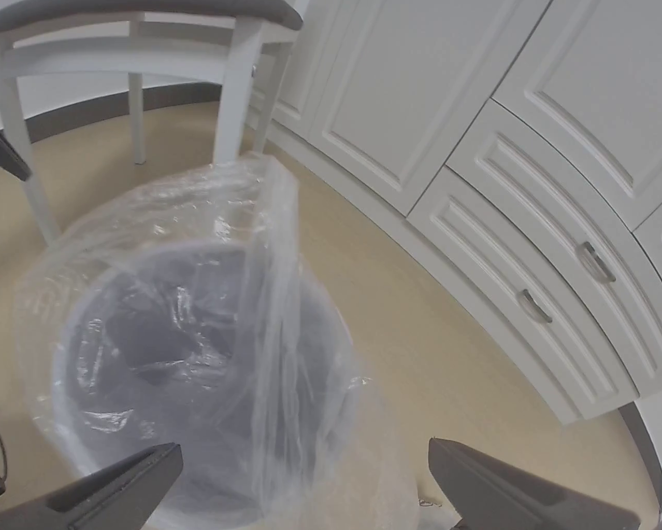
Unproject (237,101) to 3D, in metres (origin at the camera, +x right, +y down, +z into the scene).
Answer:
(-0.089, -0.167, 0.245)

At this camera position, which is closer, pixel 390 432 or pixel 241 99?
pixel 241 99

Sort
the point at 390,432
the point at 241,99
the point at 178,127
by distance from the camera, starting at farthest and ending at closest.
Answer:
the point at 178,127
the point at 390,432
the point at 241,99

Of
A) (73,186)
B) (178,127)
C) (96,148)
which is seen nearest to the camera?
(73,186)

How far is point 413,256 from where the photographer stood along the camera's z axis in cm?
77.9

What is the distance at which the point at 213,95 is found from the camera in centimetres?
105.0

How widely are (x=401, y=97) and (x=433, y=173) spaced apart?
20.1cm

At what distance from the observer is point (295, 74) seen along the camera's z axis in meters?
0.755

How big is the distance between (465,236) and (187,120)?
1015 millimetres

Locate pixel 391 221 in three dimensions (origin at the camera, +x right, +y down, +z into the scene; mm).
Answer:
(175, -128, 781)

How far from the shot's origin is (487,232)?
0.606m

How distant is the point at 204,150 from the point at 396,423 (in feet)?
2.947

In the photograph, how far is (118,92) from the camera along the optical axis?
0.726 m

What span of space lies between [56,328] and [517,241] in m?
0.930

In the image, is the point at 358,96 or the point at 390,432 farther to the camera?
the point at 358,96

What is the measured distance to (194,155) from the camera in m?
0.740

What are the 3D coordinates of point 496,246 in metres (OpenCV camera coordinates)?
(0.397, -0.054, 0.604)

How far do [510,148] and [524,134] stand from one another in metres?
0.041

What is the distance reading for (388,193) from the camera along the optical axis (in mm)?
743

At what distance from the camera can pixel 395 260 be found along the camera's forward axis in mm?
739

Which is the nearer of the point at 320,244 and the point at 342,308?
the point at 342,308

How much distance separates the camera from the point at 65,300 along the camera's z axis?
0.334m

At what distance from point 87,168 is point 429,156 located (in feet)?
2.951
